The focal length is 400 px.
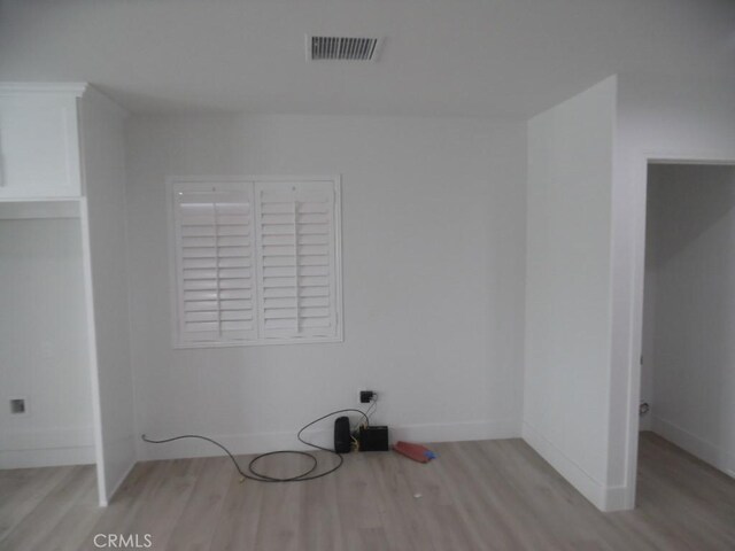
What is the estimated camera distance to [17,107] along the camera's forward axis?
2.22 metres

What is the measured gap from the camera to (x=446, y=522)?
2.23m

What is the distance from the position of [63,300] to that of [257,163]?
1.67 m

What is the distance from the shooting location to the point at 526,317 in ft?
10.4

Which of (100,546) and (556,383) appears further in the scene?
(556,383)

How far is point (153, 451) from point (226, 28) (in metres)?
2.83

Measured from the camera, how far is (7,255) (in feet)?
8.96

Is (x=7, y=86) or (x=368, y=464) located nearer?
(x=7, y=86)

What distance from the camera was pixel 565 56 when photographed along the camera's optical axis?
2.01 metres

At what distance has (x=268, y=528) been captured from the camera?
2.20 m

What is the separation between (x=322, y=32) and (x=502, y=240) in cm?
203

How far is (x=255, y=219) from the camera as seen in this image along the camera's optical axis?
290cm

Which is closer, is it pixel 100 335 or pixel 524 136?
pixel 100 335

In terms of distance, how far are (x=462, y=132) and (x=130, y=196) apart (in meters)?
2.48

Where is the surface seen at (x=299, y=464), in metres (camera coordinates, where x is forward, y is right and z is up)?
(2.86, -0.49, -1.36)

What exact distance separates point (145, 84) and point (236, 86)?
504 millimetres

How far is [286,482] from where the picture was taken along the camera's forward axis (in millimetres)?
2629

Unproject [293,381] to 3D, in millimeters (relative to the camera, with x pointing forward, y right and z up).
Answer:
(3014, -563, -807)

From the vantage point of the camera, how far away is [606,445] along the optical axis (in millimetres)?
2309

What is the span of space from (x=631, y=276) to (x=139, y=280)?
10.5 ft

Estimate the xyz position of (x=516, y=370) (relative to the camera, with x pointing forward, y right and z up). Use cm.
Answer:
(319, 120, -76)
